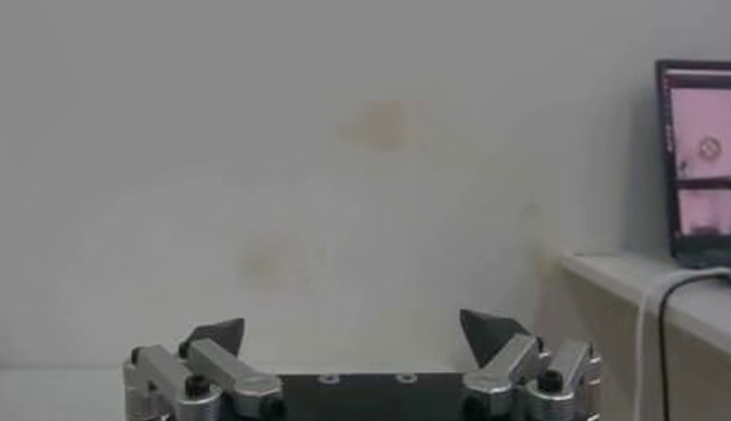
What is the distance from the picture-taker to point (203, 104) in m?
0.67

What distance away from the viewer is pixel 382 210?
0.71m

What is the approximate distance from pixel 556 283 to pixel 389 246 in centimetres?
24.2

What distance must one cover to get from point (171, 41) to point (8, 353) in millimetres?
457

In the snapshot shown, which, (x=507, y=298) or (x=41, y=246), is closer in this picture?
(x=41, y=246)

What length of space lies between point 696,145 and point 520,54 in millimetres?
247

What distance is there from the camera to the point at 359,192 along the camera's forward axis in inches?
27.82

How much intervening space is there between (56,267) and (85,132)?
17.8cm

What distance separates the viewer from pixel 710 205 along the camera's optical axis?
0.69 metres

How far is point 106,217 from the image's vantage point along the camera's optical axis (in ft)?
2.19

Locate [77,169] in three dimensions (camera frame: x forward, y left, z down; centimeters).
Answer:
(65.6, 36.8, -5.2)

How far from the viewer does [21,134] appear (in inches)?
25.33

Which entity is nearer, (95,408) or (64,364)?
(95,408)

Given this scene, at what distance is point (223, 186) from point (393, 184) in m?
0.22

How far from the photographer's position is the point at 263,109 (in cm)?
67.7

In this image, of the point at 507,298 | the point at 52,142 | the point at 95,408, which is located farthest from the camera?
the point at 507,298

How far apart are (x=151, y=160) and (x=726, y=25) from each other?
2.599 ft

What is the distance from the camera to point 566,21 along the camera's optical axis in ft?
2.36

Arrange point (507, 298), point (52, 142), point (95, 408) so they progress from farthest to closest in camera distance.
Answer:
point (507, 298) → point (52, 142) → point (95, 408)

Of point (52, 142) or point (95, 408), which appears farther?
point (52, 142)

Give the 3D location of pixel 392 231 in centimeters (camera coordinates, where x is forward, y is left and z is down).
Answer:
(71.9, -3.4, 2.8)

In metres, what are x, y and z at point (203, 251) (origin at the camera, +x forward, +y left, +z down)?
(0.687, 0.211, 0.053)

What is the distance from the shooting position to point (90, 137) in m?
0.65
